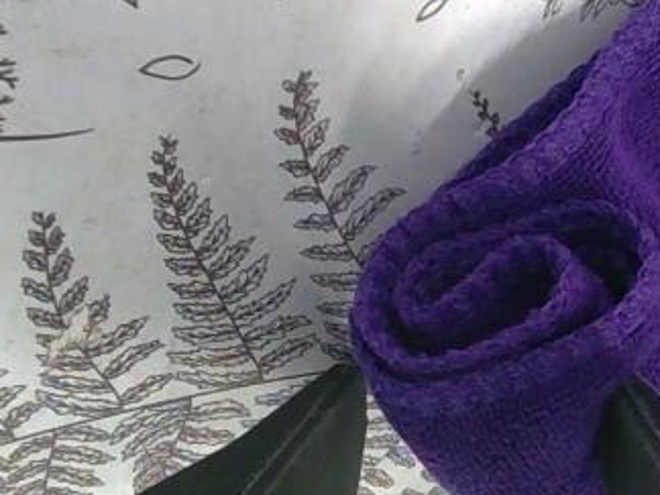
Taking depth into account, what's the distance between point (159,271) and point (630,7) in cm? 8.3
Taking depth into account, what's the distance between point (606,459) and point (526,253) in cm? 3.4
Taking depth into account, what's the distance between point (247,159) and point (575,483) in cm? 7.5
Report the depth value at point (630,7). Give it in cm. 13.5
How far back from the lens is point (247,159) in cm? 12.5
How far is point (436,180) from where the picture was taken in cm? 13.8
